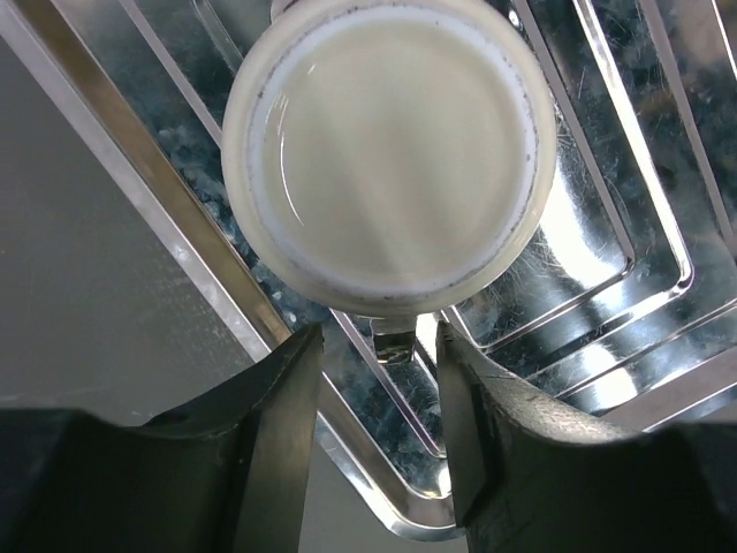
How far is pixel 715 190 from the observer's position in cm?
20.0

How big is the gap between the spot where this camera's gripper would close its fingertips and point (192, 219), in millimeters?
98

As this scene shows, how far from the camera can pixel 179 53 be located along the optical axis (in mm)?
173

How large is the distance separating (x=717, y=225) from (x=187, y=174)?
0.238 meters

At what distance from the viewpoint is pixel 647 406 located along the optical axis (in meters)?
0.231

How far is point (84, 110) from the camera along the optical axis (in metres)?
0.170

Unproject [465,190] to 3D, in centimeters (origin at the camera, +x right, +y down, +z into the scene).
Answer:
(2.1, -2.0, 10.5)

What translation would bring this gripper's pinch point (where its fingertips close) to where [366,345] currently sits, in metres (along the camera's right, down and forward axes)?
(-0.005, 0.013, 0.065)

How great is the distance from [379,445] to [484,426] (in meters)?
0.161

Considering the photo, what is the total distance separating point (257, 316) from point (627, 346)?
7.11 inches

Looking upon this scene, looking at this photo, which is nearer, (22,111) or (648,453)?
(648,453)

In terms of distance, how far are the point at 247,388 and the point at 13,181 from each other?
168 mm

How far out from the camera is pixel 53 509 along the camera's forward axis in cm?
3.4

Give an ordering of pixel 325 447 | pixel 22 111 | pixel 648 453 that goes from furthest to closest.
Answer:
1. pixel 325 447
2. pixel 22 111
3. pixel 648 453

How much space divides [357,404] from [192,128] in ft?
0.480

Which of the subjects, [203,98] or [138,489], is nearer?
[138,489]

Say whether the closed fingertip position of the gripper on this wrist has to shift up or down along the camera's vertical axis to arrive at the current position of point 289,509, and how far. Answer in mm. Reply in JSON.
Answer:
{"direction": "down", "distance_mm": 33}

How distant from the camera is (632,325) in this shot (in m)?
0.219

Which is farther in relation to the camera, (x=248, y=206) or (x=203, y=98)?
(x=203, y=98)

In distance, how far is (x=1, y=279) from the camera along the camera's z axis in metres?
0.198

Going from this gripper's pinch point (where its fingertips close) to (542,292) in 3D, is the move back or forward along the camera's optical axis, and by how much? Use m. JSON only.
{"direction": "forward", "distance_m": 0.062}

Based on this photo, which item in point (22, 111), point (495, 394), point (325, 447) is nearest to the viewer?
point (495, 394)

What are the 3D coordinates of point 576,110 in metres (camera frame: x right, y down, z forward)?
(0.085, -0.070, 0.187)

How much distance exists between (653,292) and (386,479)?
16.3cm

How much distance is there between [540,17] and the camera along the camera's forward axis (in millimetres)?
175

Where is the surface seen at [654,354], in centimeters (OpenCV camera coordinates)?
(14.1, 3.9, 22.5)

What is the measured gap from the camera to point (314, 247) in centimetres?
10.8
